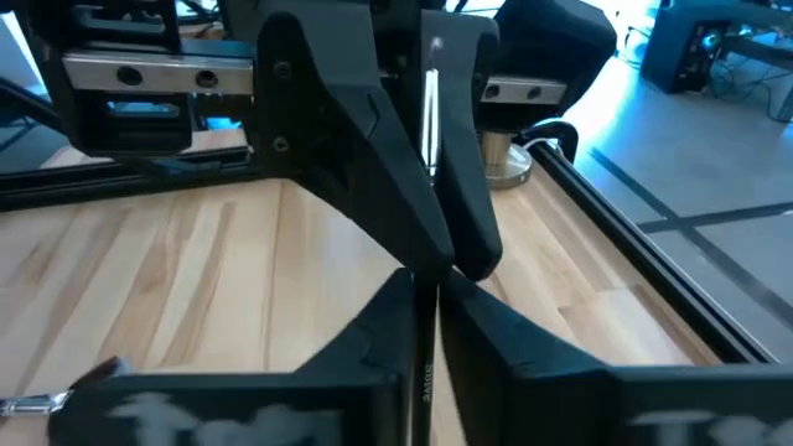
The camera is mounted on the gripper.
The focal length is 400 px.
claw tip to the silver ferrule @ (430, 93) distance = 5.3 cm
